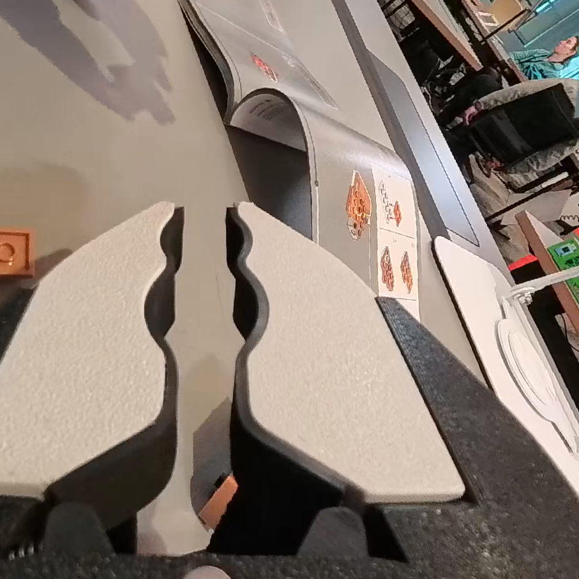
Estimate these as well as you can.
Q: In terms of depth, which comes first from the camera: the spot at <297, 91> or the spot at <578, 421>?
A: the spot at <297, 91>
Q: I'd like the distance from the camera to the spot at <97, 155>.
A: 19.7cm
Q: What's the camera's distance to the spot at <315, 353>?
A: 8.7cm
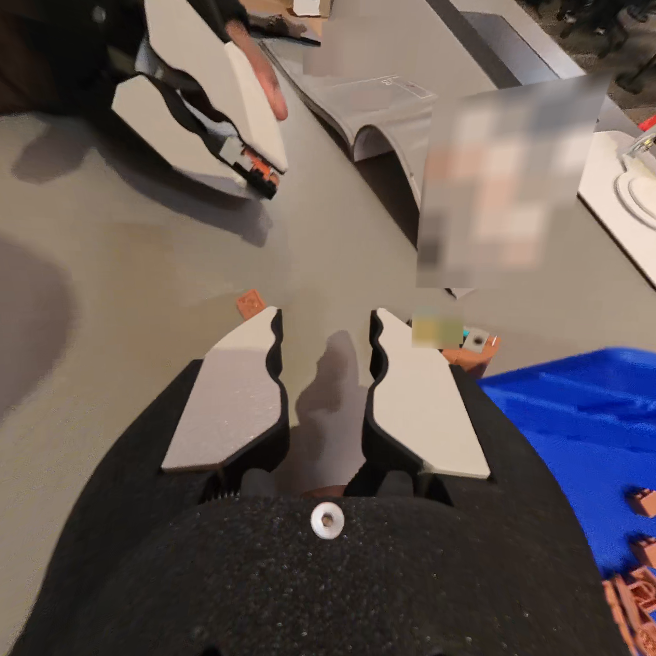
Q: In terms of depth, which comes first from the camera: the white tray at <625, 198> or the blue bin at <568, 436>?
A: the blue bin
Q: I'd like the distance from the camera to the spot at <625, 149>.
A: 34.2cm
Q: What's the camera's distance to the spot at <173, 363>?
A: 16.6cm
